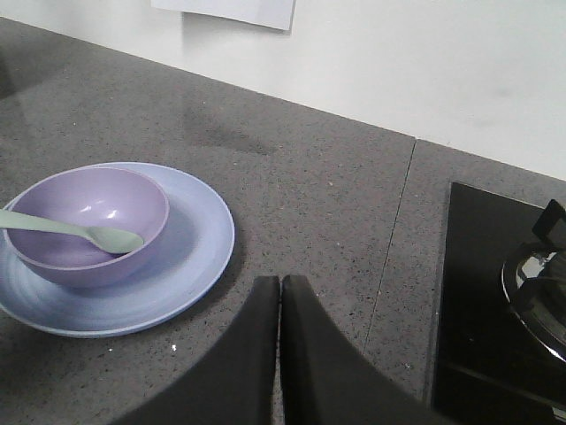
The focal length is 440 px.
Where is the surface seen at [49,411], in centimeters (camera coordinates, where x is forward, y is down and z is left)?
(31.5, 15.3, 16.7)

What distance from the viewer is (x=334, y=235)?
1.631 feet

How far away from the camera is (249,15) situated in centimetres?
66.9

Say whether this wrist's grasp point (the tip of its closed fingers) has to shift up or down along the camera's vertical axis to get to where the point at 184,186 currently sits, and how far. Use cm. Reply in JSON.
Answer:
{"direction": "up", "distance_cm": 4.2}

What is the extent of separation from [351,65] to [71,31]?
0.53 meters

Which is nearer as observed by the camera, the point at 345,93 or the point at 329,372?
the point at 329,372

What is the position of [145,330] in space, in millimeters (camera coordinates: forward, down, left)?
(373, 113, 116)

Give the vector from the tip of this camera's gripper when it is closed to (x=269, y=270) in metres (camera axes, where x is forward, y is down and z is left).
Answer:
(0.322, 0.044, 0.014)

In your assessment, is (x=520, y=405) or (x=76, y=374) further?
(x=520, y=405)

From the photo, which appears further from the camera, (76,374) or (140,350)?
(140,350)

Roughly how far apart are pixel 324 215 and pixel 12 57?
591 millimetres

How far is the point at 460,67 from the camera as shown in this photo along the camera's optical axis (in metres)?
0.62

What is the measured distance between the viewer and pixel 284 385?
9.9 centimetres

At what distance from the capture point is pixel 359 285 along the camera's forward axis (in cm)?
44.3

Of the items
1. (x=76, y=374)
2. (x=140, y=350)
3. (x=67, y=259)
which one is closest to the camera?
(x=76, y=374)

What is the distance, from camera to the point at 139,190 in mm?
445

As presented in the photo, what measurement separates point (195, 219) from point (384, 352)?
23.0 centimetres

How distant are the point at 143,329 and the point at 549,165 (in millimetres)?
604

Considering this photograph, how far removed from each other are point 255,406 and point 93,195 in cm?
43.3

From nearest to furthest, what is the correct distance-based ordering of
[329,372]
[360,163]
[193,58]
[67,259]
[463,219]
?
1. [329,372]
2. [67,259]
3. [463,219]
4. [360,163]
5. [193,58]

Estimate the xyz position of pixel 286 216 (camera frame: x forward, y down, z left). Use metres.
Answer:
(0.510, 0.023, -0.004)

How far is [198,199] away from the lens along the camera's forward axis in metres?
0.48

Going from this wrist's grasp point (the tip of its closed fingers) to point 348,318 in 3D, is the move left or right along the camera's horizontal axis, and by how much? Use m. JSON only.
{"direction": "right", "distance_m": 0.061}

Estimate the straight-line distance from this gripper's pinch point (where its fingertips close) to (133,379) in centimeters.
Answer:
27.2

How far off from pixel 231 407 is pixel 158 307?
0.34m

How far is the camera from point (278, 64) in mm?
711

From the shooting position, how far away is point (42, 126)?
0.59 meters
